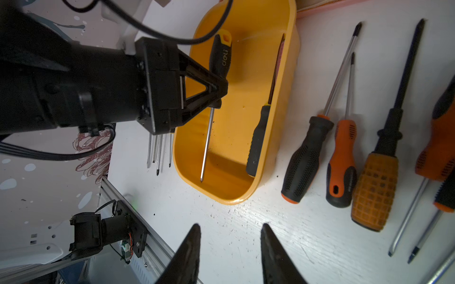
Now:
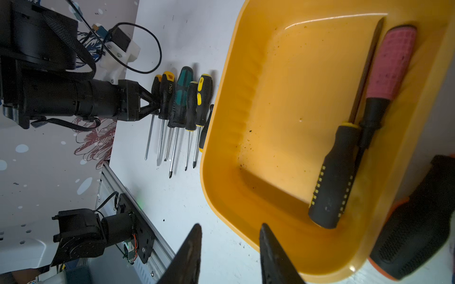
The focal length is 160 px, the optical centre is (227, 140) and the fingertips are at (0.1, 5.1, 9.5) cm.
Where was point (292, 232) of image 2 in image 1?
[240, 189]
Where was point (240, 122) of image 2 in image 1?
[205, 116]
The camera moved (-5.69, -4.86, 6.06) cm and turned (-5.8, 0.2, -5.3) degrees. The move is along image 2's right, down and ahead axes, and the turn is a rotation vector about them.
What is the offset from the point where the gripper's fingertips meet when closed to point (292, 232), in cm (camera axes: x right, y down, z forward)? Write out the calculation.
Same point in image 1: (240, 189)
Lens distortion: small
Without the rotation = (240, 189) rotated by (5.8, -0.2, 5.3) degrees = (235, 173)
Shift in y = 173 − 232 = -59 px
Pixels from centre = 173 − 140 = 33 px
Depth = (focal length × move down − pixels from centre × move ahead) ÷ shift = (160 × (-4.86) − 33 × 6.06) ÷ (-59) = (-777.6 − 199.98) ÷ (-59) = -977.58 ÷ (-59) = 16.6 cm
Right of the camera ≈ 6.7 cm
Down from the camera ≈ 9.0 cm
Offset = (right, down, depth) − fingertips = (6.7, 9.0, 16.6) − (0.1, 5.1, 9.5) = (6.6, 3.9, 7.1) cm
Between the fingers? no
